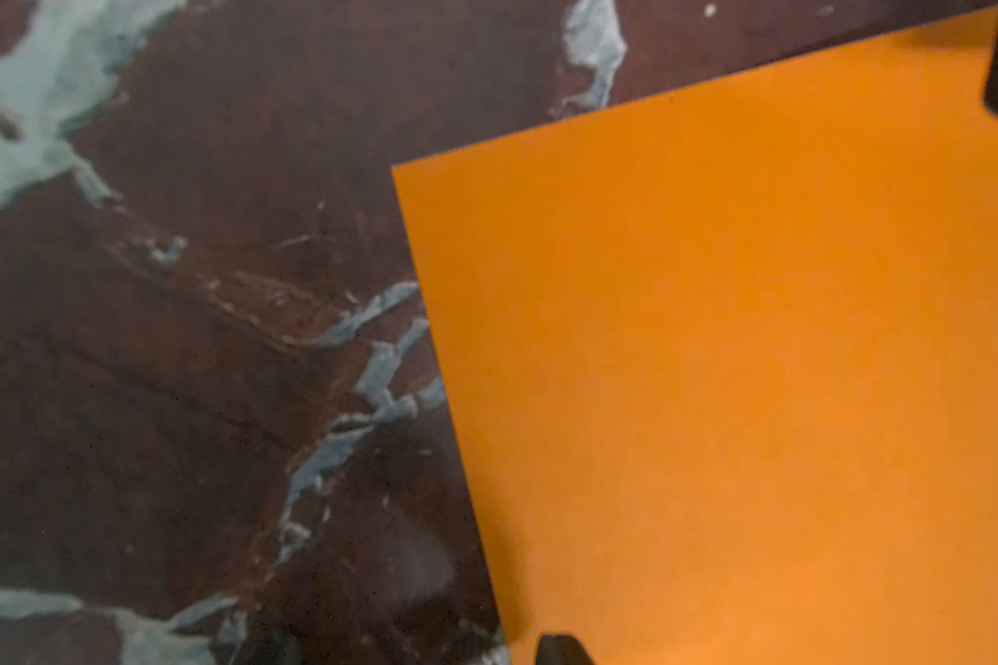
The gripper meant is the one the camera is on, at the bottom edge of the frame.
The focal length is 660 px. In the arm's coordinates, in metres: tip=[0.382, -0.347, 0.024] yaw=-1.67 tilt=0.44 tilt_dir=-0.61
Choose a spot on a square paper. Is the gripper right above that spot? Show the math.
Square paper: at (747, 397)
Spot straight below the gripper: (406, 634)
Gap right in the image ≈ 0.058 m
Gap up in the image ≈ 0.033 m
Image right, in the arm's axes = (cos(yaw), sin(yaw)) = (cos(-1.67), sin(-1.67)) = (-0.099, -0.995)
Image up, in the arm's axes = (-sin(yaw), cos(yaw)) = (0.995, -0.099)
Move = gap right · image right + gap up · image up = 0.058 · (-0.099, -0.995) + 0.033 · (0.995, -0.099) = (0.027, -0.061) m
Goal = tip + move = (0.382, -0.347) + (0.027, -0.061) = (0.409, -0.408) m
Distance to move = √(0.027² + (-0.061)²) = 0.067 m
Lined up (within 0.02 m)? 0.067 ≥ 0.02, so no
